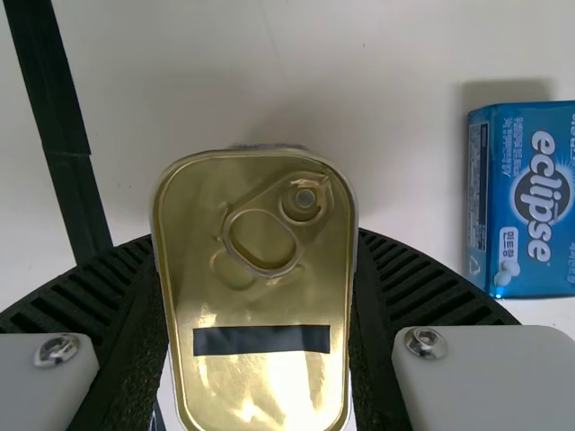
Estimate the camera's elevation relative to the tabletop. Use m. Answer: 0.155 meters
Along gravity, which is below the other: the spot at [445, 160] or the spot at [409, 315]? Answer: the spot at [445, 160]
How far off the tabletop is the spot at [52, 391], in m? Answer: 0.104 meters
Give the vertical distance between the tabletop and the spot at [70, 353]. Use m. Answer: 0.097 meters
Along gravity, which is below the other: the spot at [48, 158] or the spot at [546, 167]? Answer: the spot at [48, 158]
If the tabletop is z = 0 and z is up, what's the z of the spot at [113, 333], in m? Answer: 0.086 meters
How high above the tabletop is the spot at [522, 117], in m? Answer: 0.020 meters
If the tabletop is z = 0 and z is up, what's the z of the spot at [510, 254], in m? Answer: 0.021 meters
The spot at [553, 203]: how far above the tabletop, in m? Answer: 0.021 meters
